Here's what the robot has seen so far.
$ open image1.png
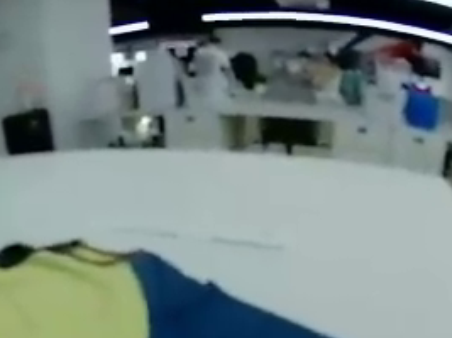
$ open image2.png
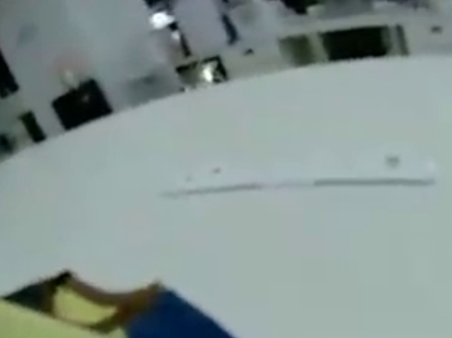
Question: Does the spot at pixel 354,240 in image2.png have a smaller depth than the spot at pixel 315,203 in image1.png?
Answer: Yes.

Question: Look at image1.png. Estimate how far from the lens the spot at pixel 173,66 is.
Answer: 8 ft.

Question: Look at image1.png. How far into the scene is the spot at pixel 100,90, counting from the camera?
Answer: 9 ft.

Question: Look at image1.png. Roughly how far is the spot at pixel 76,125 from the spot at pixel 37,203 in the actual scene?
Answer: 8 ft.

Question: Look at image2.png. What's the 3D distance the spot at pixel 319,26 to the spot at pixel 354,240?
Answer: 8 ft.

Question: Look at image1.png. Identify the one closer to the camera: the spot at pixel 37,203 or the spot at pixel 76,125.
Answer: The spot at pixel 37,203.

